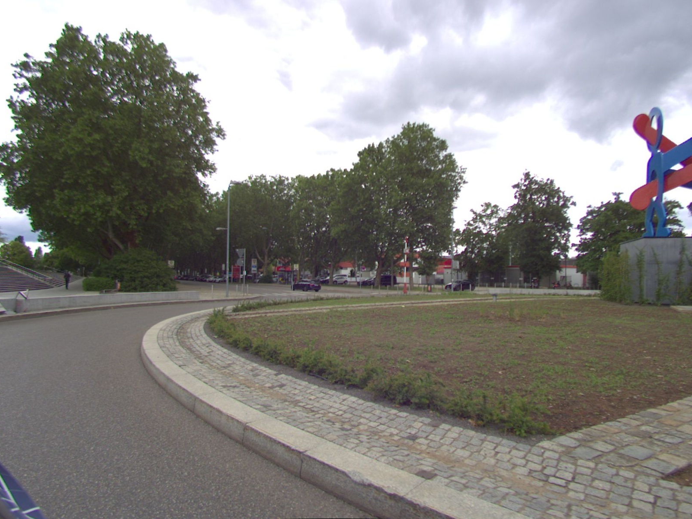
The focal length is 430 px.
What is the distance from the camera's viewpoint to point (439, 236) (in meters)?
56.5

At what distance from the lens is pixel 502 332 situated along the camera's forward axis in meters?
8.97

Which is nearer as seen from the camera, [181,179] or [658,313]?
[658,313]

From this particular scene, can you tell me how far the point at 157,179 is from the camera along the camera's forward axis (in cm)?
3684

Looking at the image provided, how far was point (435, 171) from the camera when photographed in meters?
55.4

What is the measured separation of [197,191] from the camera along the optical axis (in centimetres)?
4214

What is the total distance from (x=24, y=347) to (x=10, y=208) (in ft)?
119

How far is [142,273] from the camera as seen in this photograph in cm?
3682

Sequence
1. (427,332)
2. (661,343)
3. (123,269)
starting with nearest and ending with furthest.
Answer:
(661,343) → (427,332) → (123,269)

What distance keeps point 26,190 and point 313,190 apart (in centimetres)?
4618

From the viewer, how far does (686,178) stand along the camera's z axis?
16.1 metres

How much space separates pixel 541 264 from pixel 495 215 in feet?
37.2

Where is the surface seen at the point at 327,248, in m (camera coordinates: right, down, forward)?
(-3.40, -1.88, 79.39)

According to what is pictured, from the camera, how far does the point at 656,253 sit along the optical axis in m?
14.9

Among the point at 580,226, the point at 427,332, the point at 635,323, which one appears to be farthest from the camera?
the point at 580,226

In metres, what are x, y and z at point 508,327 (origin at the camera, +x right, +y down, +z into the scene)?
(3.68, 1.49, 9.82)

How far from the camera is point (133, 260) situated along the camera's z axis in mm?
37033

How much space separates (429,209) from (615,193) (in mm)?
22592

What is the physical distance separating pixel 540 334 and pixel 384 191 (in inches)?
1898

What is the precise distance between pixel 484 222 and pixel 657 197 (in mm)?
53441

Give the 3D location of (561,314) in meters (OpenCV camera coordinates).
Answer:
(6.07, 1.51, 12.27)

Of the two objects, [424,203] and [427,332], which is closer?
[427,332]

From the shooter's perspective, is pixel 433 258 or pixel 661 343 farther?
pixel 433 258
